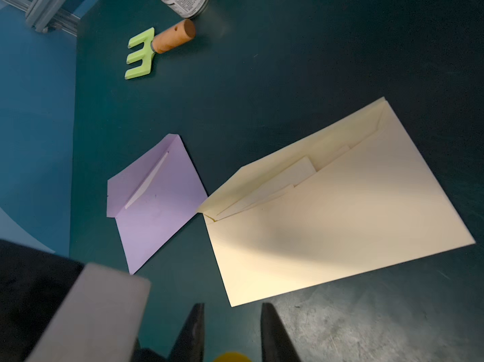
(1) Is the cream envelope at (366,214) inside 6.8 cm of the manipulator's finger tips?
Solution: no
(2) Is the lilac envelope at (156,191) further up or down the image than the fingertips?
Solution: up
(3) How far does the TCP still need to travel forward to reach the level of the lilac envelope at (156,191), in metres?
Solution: 0.258 m
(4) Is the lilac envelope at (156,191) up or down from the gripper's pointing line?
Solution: down
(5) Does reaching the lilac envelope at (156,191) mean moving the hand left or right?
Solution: left
